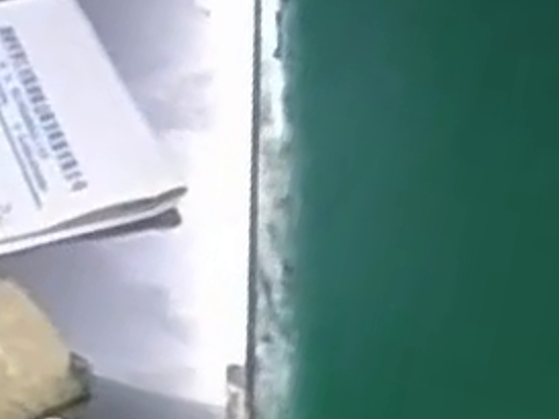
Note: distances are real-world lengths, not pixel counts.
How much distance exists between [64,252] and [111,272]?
0.019 m

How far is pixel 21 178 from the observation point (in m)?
0.520

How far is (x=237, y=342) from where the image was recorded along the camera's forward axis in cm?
48.7

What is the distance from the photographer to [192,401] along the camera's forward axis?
18.40 inches

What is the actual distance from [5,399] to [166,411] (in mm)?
53

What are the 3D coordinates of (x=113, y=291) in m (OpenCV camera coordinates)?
(-0.059, 0.029, 0.503)

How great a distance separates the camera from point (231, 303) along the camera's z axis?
1.648 ft

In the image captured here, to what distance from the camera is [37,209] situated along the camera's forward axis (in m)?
0.511

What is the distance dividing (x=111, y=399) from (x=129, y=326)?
0.032 metres

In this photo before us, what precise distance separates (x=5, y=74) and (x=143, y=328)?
13.5cm

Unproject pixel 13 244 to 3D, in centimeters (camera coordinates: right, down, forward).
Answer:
(-9.5, 1.3, 49.8)

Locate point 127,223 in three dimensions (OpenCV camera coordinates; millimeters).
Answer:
(-56, 5, 519)

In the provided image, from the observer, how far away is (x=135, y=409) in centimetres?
46.2

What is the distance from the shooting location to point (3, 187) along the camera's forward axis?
51.6cm

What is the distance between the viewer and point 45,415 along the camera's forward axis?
449mm

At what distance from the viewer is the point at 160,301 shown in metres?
0.499

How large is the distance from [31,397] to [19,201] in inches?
3.51
